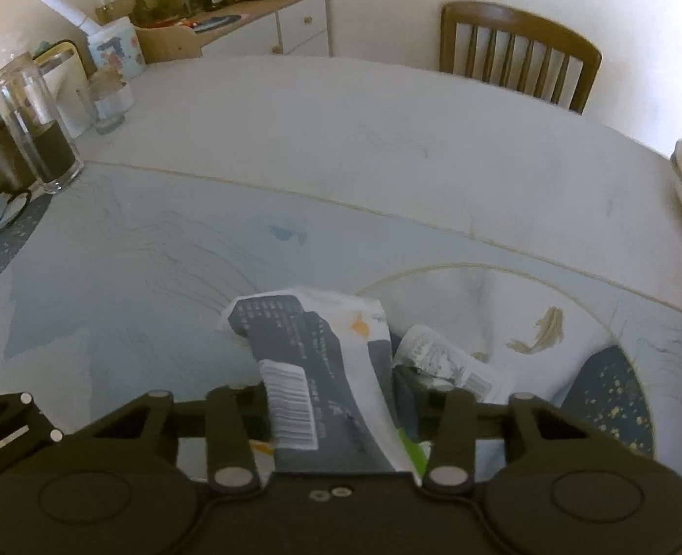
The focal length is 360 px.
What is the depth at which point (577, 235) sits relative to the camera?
25.7 cm

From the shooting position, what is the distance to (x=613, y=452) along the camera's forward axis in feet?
0.169

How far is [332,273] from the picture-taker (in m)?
0.245

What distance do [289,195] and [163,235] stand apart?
111 millimetres

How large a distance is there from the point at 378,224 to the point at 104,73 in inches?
18.62

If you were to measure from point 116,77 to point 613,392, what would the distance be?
0.672 meters

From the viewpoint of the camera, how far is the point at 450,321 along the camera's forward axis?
219 mm

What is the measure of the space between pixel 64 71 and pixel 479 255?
55.6 cm

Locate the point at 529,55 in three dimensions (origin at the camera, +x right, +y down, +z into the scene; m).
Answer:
(0.523, -0.623, 0.783)

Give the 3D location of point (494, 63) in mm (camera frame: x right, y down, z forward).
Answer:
(442, -622, 862)

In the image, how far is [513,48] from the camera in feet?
2.612

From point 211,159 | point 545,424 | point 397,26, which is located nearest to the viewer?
point 545,424

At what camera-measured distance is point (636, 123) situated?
0.783 meters

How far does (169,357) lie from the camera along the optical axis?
0.698 ft

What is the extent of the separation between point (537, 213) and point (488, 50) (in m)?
0.857

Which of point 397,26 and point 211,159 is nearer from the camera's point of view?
point 211,159

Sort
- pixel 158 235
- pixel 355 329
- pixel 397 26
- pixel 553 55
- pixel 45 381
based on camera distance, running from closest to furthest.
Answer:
1. pixel 355 329
2. pixel 45 381
3. pixel 158 235
4. pixel 553 55
5. pixel 397 26

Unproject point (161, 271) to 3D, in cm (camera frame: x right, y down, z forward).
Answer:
(-13.7, -0.5, 25.5)

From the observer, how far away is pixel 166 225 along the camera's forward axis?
0.285 metres

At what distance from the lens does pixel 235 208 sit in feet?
0.950

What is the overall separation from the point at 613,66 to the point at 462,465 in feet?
3.895

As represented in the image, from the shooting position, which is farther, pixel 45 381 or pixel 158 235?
pixel 158 235

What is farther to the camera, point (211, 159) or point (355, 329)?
point (211, 159)
